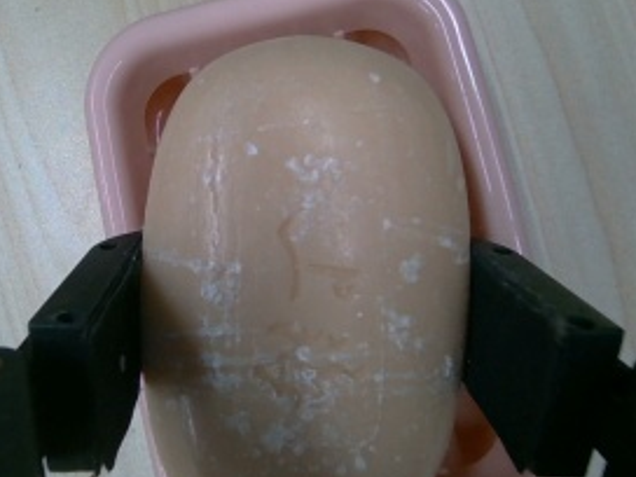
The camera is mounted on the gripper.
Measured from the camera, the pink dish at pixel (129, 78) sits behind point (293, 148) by 3.4 cm.
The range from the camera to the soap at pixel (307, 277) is 6.9 cm.
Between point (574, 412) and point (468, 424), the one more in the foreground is point (574, 412).
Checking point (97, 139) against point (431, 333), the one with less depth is point (431, 333).
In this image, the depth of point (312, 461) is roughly 7.0 cm.
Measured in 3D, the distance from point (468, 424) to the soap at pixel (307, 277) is 5.2 cm.
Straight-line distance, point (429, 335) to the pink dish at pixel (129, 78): 8.1 cm.
